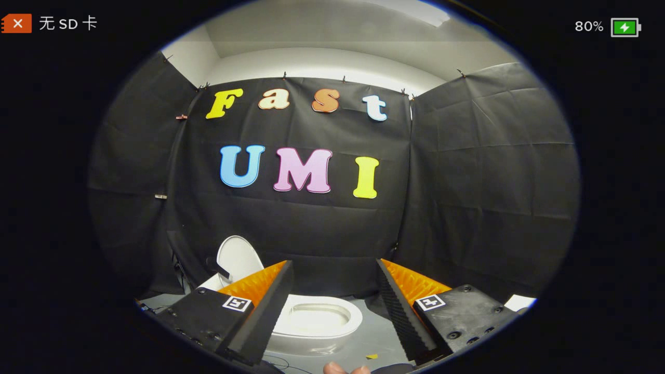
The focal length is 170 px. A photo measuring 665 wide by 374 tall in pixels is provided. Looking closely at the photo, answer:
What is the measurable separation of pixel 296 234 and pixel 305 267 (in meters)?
0.312

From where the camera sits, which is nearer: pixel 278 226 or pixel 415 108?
pixel 278 226

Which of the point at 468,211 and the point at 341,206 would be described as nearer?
the point at 468,211

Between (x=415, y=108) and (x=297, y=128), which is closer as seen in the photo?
(x=297, y=128)

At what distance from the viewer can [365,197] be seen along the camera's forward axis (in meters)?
1.157

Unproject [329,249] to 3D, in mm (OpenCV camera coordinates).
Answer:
(-54, 481, 1107)

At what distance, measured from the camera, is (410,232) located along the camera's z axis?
1147 millimetres

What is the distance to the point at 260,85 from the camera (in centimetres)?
104.2

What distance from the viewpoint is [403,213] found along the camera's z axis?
4.005 feet

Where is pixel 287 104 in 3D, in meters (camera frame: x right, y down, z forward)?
(-0.384, -0.759, 1.090)

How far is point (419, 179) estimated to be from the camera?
3.763 feet

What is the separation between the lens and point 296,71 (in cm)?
112.6

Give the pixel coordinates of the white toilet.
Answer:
(332, 327)

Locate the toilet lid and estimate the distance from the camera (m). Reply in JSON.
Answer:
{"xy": [237, 257], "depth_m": 0.500}

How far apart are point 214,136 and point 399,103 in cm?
159.6

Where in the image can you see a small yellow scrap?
(372,357)

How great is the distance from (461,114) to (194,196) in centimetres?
202.0

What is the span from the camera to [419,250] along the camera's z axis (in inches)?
40.61

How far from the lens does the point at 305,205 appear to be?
1082mm

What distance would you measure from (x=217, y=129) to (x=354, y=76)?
1325 mm
